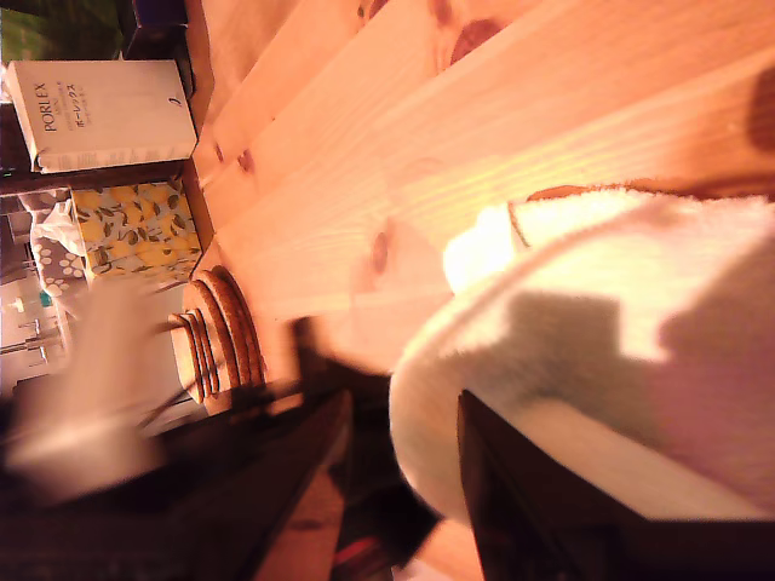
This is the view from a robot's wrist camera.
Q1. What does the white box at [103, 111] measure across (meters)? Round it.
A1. Approx. 0.11 meters.

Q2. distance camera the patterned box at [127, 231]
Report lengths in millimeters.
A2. Approx. 657 millimeters.

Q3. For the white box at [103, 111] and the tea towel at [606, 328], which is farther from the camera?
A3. The white box.

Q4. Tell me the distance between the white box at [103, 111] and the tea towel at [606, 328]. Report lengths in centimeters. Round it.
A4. Approx. 56 centimeters.

